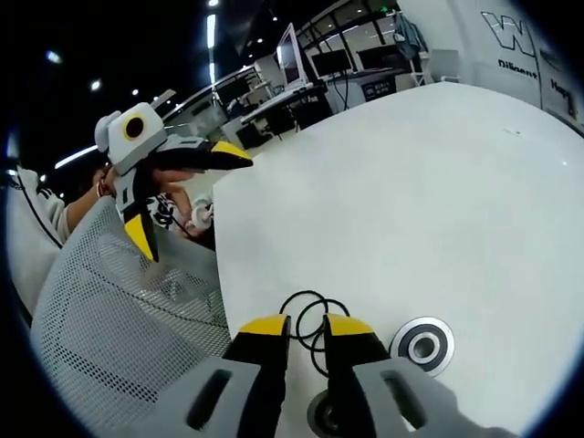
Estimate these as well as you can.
How far into the scene is the metal wheel @ x=423, y=346, counting from the camera? Tell me briefly.

About 0.079m from the camera.

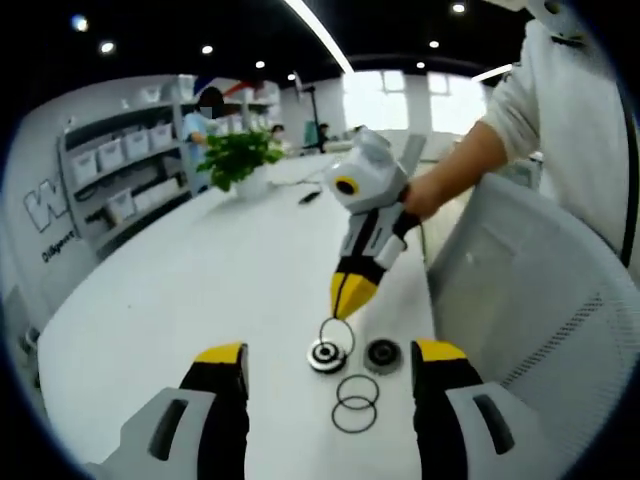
How far into the scene is the surface at x=176, y=366, counting from the camera? Tell me briefly.

About 0.210m from the camera.

